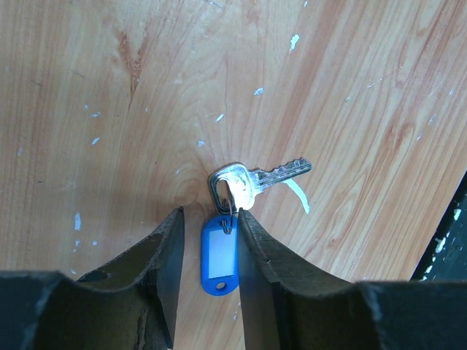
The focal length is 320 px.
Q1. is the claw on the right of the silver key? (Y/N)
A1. N

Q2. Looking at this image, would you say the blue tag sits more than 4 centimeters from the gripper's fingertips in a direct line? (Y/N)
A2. N

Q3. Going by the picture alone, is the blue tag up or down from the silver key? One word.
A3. down

